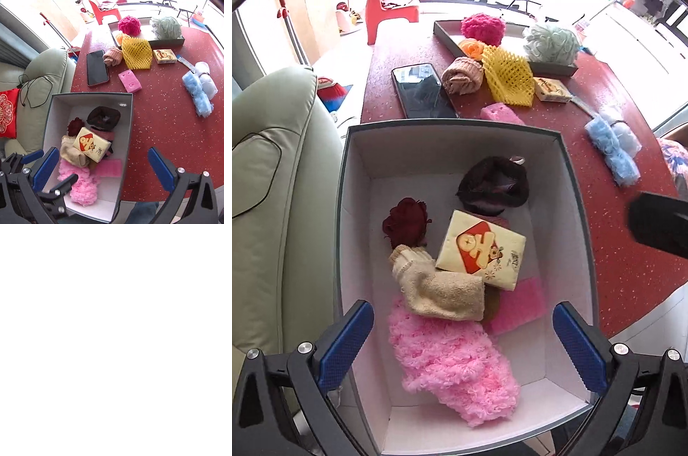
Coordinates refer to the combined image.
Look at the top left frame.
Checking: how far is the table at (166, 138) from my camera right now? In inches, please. The table at (166, 138) sits 9.9 inches from the camera.
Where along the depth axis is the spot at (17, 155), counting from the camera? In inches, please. From the lens, the spot at (17, 155) is about 5.6 inches away.
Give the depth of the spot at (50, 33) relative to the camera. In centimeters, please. From where the picture was taken, the spot at (50, 33) is about 72.4 centimeters away.
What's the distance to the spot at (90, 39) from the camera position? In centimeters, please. The spot at (90, 39) lies at roughly 42.1 centimeters from the camera.
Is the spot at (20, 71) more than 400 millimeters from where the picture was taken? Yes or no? yes
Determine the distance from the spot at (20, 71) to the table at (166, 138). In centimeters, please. The table at (166, 138) lies at a distance from the spot at (20, 71) of about 125.5 centimeters.
